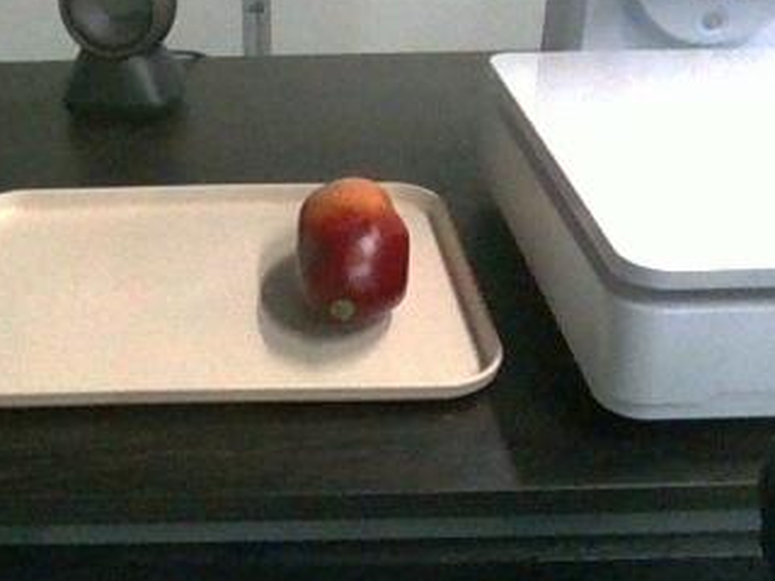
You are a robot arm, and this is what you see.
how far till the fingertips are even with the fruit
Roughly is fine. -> 344 millimetres
